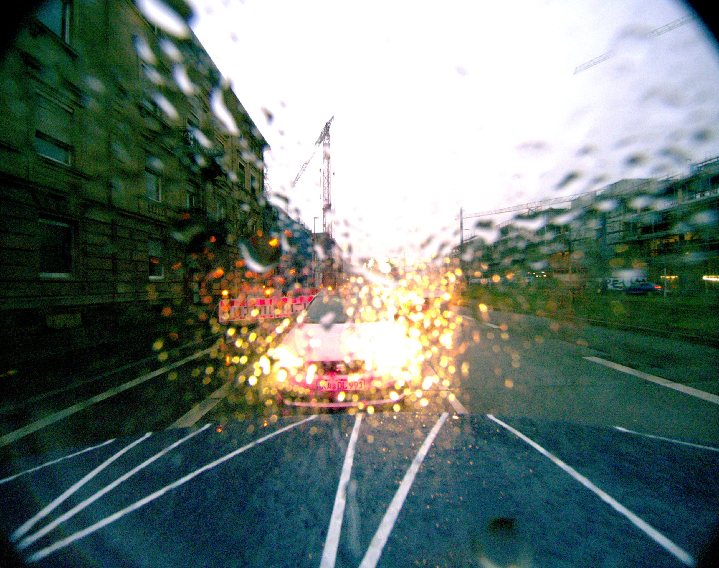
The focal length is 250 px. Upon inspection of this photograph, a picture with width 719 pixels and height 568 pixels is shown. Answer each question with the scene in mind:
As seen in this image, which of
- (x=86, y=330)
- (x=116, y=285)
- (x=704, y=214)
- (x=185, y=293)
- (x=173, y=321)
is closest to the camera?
(x=86, y=330)

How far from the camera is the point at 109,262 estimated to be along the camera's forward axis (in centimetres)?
944

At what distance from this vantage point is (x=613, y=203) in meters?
45.9

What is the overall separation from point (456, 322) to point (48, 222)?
13.9 meters

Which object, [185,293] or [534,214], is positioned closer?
[185,293]

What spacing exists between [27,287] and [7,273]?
544mm

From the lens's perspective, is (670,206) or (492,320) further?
(670,206)

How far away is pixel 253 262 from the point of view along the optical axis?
853 inches

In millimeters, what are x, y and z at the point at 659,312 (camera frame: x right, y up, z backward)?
(14885, -1258, -12596)

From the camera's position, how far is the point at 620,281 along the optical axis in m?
41.3

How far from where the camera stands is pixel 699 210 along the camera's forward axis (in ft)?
122

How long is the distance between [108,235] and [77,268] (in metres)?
1.60

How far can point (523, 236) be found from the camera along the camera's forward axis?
70851 mm

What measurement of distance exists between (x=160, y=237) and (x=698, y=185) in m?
65.8

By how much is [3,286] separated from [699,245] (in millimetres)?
61450

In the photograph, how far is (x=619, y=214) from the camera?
4559 cm

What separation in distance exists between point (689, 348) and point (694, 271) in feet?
172

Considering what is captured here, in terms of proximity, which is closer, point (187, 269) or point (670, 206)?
point (187, 269)

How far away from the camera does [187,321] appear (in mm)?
10899

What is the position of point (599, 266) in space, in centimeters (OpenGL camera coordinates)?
(4487, 380, -4760)

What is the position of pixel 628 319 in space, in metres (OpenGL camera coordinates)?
(9.68, -1.20, -9.14)

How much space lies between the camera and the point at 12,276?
681 cm

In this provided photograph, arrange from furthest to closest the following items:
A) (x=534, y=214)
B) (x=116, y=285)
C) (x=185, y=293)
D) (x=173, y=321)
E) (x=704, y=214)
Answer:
(x=534, y=214), (x=704, y=214), (x=185, y=293), (x=173, y=321), (x=116, y=285)
